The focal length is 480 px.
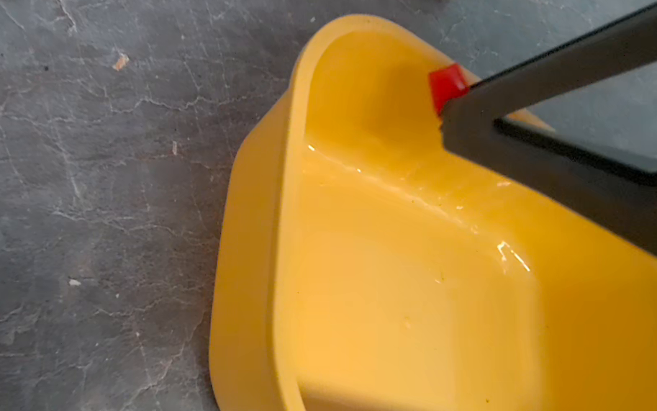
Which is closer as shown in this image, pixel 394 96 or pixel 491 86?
pixel 491 86

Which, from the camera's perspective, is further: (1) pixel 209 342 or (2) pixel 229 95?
(2) pixel 229 95

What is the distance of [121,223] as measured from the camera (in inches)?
6.79

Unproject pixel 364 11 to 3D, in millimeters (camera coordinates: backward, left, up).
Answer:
(-316, -16, 103)

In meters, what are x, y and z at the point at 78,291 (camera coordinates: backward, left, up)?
(-0.153, 0.087, -0.028)

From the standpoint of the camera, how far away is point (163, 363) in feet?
0.545

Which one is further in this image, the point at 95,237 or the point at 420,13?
the point at 420,13

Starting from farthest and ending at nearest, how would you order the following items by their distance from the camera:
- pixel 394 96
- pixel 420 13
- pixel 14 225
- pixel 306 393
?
pixel 420 13, pixel 394 96, pixel 306 393, pixel 14 225

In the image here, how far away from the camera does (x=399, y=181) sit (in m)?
0.276

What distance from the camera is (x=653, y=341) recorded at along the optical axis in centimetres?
29.5

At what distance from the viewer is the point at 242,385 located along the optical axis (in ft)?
0.477

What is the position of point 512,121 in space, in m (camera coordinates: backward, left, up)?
(-0.185, -0.056, 0.024)

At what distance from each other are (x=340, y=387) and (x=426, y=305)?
7.4 centimetres

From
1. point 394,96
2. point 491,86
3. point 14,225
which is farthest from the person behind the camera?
point 394,96

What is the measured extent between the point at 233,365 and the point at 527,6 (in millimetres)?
407

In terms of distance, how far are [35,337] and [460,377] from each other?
0.700 feet

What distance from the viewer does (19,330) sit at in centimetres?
13.6

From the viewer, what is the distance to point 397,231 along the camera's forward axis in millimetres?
271

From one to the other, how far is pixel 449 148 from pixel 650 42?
2.26 inches

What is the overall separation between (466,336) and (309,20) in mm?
180

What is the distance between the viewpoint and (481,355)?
28.8 centimetres

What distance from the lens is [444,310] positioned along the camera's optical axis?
277mm

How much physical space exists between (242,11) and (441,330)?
0.597ft
